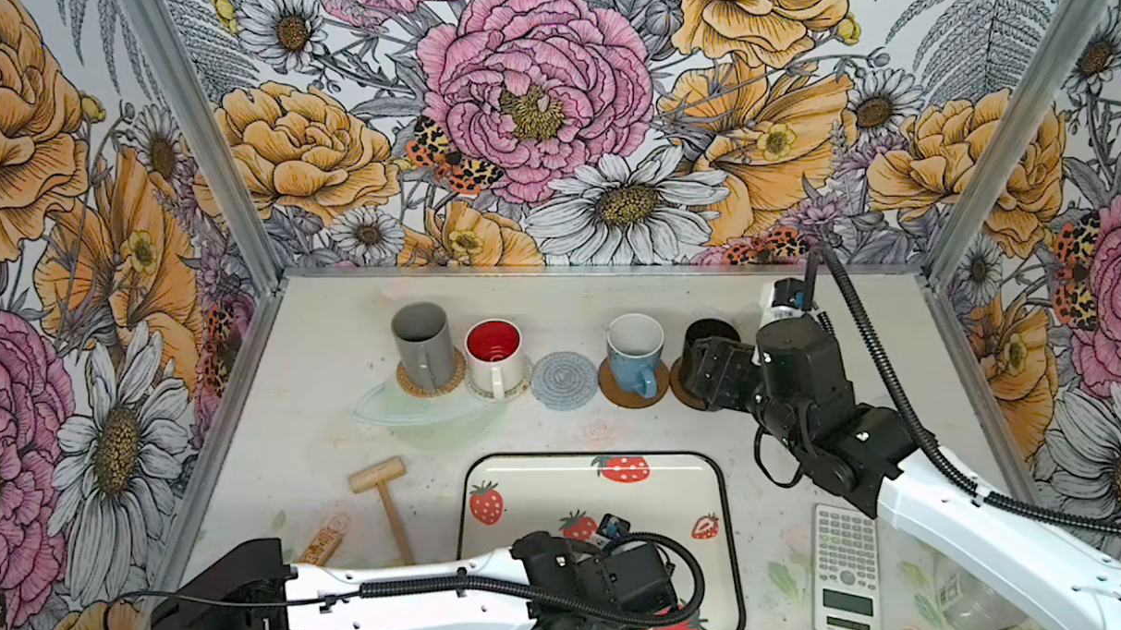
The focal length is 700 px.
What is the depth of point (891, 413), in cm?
58.9
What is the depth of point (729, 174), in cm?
114.0
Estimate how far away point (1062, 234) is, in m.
0.98
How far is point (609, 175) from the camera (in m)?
1.14
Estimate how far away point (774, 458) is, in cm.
100.9
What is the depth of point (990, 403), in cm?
113.0
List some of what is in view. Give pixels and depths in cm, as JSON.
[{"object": "scratched brown wooden coaster", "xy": [676, 373], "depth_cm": 108.9}, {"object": "white calculator", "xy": [847, 591], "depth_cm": 86.5}]
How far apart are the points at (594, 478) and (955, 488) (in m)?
0.54
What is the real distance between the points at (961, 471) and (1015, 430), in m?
0.67
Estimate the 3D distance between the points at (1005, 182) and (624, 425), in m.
0.71
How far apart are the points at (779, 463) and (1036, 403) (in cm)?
39.3
